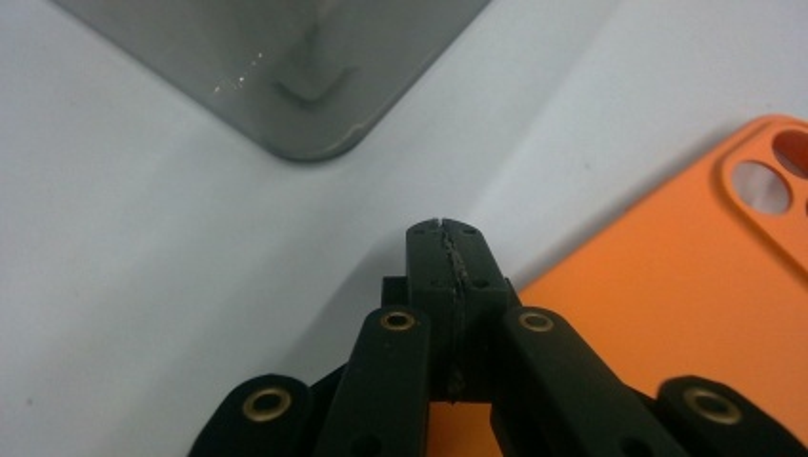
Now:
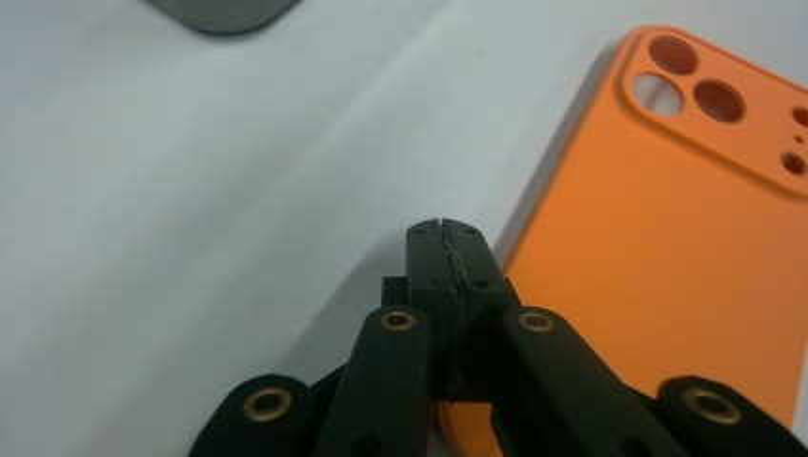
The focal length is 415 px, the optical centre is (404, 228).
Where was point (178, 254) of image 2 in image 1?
hidden
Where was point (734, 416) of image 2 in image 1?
on the gripper
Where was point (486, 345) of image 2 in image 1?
on the gripper
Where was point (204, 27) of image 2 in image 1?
[286, 150]
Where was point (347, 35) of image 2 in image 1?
[438, 151]
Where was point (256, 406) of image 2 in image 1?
on the gripper
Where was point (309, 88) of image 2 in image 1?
[402, 218]
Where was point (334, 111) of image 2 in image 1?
hidden
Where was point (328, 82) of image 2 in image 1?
[422, 211]
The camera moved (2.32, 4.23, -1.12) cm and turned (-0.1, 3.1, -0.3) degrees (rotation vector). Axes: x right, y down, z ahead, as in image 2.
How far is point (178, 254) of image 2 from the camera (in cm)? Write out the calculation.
Same point in image 1: hidden, so can't triangulate
Depth ≈ 11.1 cm
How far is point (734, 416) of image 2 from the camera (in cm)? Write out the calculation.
Same point in image 1: it moves with the camera, so can't triangulate
Depth ≈ 5.3 cm
